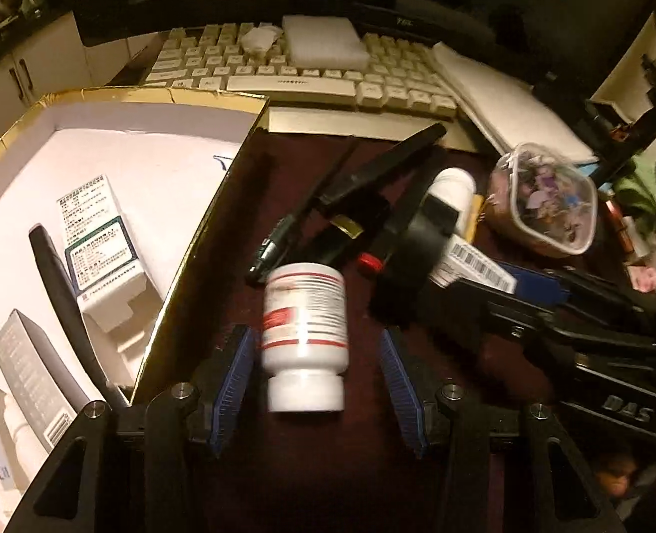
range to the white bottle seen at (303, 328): 115 millimetres
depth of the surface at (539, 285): 138 millimetres
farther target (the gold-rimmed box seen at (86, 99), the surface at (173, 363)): the gold-rimmed box seen at (86, 99)
